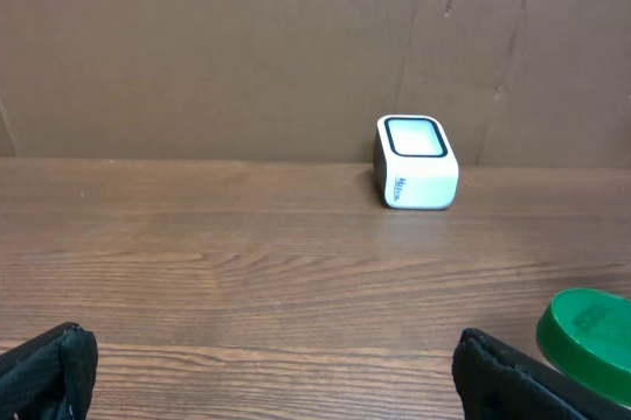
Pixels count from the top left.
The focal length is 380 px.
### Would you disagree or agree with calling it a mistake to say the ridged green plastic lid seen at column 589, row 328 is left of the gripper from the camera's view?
Agree.

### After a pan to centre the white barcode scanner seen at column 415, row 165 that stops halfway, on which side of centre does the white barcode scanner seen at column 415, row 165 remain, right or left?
Right.

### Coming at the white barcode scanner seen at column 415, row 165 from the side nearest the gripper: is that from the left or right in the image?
Left.

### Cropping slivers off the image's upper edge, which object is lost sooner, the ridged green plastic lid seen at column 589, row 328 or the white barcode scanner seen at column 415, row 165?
The white barcode scanner.

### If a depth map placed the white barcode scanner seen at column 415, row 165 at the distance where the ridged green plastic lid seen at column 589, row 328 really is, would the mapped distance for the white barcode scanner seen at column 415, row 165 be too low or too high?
Too low.

